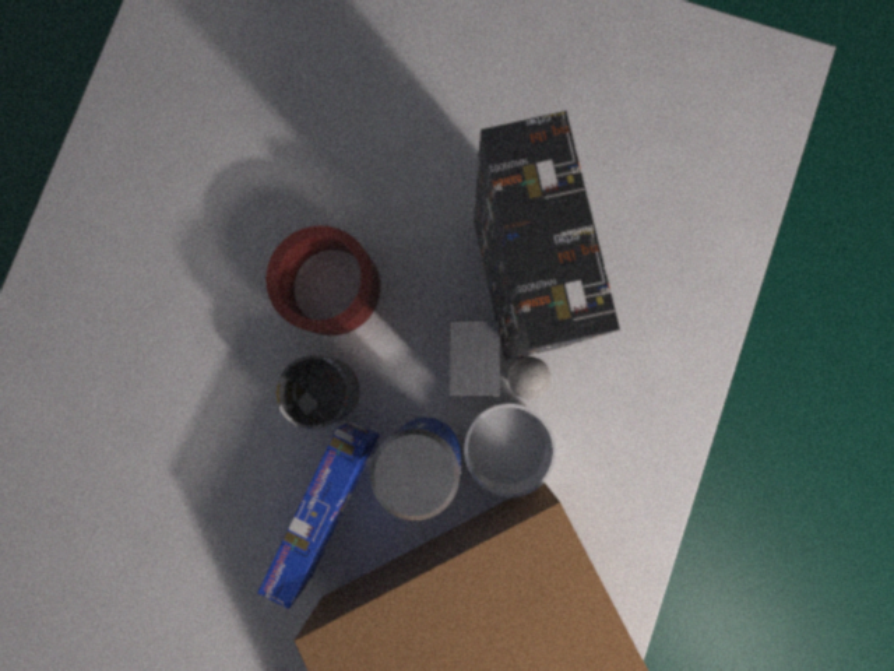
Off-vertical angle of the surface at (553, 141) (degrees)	90 degrees
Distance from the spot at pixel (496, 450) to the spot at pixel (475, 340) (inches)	6 in
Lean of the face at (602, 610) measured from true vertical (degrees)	90 degrees
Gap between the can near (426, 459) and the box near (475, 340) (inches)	1 in
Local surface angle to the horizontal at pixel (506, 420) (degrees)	0 degrees
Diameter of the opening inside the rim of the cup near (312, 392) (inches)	2 in
